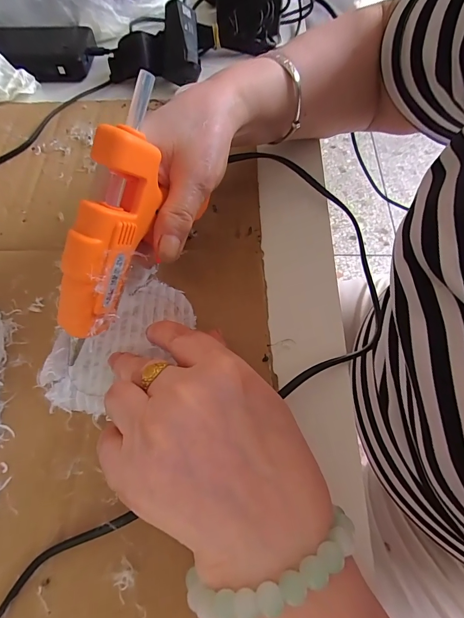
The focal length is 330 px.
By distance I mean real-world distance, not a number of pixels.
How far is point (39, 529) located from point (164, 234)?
173 mm

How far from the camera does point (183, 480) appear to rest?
126 millimetres

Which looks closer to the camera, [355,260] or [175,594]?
[175,594]

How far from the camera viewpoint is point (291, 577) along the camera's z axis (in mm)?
124

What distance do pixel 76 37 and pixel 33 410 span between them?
44.2cm

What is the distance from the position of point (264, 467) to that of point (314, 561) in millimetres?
37

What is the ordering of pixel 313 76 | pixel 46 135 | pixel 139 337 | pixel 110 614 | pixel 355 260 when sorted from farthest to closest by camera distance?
pixel 355 260, pixel 46 135, pixel 313 76, pixel 139 337, pixel 110 614

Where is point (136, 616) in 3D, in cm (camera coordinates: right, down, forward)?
(-4.6, 14.7, 15.7)

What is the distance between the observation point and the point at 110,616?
157mm

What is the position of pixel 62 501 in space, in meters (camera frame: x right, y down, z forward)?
(-0.094, 0.106, 0.178)

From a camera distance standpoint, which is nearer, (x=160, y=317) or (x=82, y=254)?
(x=82, y=254)

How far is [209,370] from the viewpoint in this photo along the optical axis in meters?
0.148

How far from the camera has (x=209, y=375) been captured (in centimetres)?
14.5

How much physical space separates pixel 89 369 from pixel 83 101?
0.294 m

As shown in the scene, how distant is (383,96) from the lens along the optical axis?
29.5cm

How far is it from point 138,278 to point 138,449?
14.0cm

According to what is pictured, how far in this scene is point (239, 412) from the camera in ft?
0.460

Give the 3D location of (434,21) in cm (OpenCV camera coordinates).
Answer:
(13.6, -19.5, 23.2)

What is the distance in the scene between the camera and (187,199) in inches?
7.57

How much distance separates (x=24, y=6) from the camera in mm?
364

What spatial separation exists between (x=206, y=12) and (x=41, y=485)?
55.9 cm

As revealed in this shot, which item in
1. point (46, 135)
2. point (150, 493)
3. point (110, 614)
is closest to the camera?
point (150, 493)

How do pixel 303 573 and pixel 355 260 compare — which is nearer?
pixel 303 573
